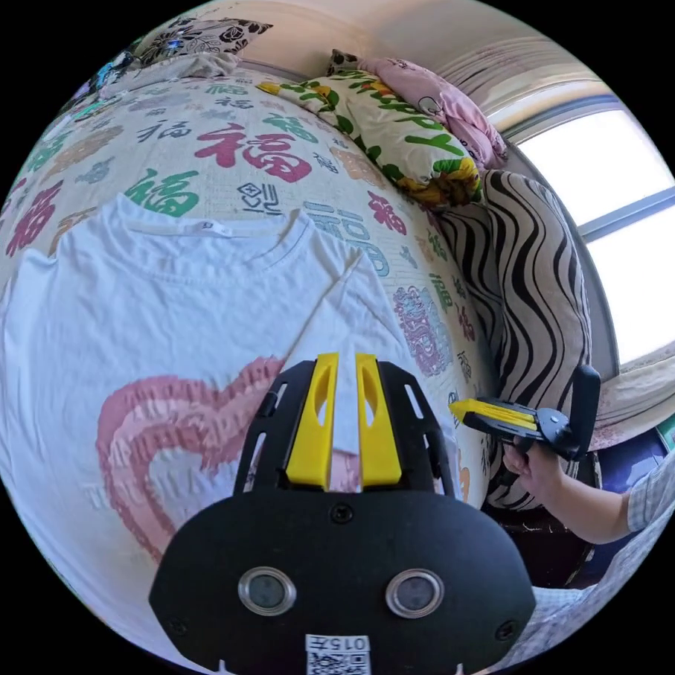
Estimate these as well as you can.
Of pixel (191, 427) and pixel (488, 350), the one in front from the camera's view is pixel (191, 427).
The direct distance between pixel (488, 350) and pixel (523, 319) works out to 0.261 m.
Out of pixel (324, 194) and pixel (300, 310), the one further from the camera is pixel (324, 194).
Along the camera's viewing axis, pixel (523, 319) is 0.439 m out.
